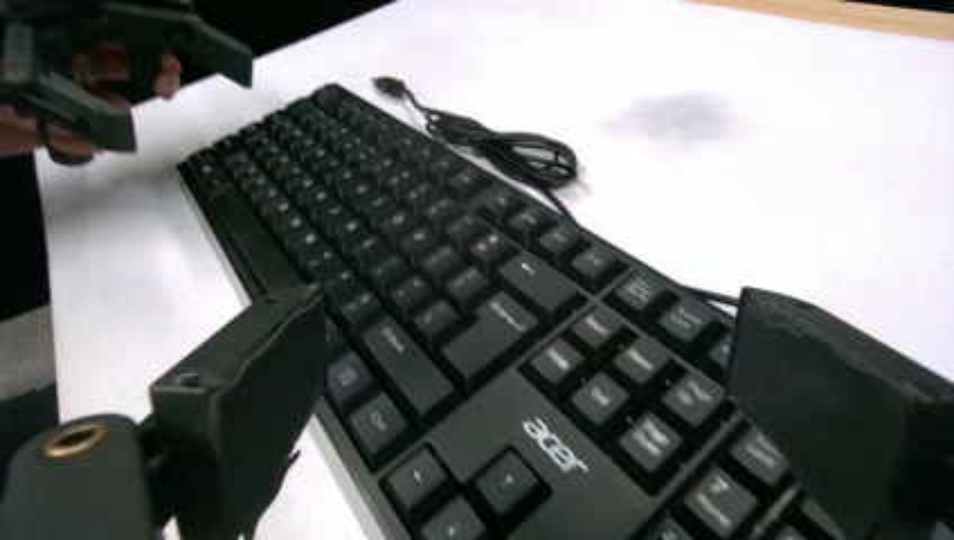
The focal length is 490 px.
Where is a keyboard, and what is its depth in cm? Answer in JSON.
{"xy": [532, 419], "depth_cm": 15.3}
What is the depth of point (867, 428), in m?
0.06
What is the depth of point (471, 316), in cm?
18.6
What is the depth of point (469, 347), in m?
0.17
